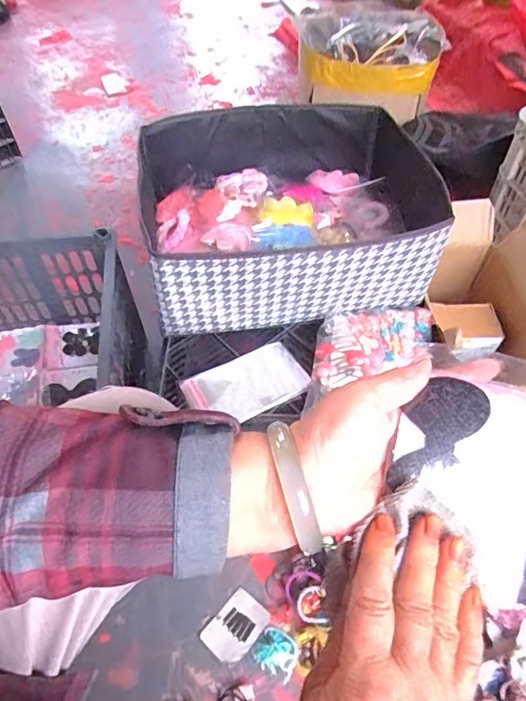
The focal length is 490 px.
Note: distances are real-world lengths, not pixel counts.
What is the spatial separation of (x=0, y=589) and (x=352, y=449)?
0.667ft

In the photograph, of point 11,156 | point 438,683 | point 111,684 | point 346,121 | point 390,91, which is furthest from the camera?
point 11,156

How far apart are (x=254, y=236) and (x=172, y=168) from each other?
0.20 metres

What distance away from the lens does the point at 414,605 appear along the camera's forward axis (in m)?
0.25

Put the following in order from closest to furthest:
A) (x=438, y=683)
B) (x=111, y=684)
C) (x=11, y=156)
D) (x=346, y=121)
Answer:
(x=438, y=683) → (x=111, y=684) → (x=346, y=121) → (x=11, y=156)

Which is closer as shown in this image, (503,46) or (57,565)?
(57,565)

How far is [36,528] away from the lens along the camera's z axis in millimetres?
255

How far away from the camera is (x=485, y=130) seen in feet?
3.82

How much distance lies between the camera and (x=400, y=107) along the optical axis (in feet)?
3.82

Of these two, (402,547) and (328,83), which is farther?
(328,83)

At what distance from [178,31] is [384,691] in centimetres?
203.3

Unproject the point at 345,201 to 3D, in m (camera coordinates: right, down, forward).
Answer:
(0.143, -0.261, 0.856)

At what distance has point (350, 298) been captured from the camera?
0.73 meters

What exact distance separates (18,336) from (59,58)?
1.35 meters

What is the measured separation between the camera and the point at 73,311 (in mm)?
902

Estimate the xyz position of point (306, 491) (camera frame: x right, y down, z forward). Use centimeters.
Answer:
(2.4, 7.8, 27.2)

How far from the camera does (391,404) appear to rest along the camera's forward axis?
29.1 cm

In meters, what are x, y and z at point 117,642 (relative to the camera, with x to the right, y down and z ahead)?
(-0.202, 0.407, 0.681)

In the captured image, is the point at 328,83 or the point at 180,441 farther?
the point at 328,83

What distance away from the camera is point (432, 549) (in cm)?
25.9

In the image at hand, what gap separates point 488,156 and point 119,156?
36.83 inches

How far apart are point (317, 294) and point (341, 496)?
45.1 centimetres

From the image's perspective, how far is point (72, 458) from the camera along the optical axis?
264mm
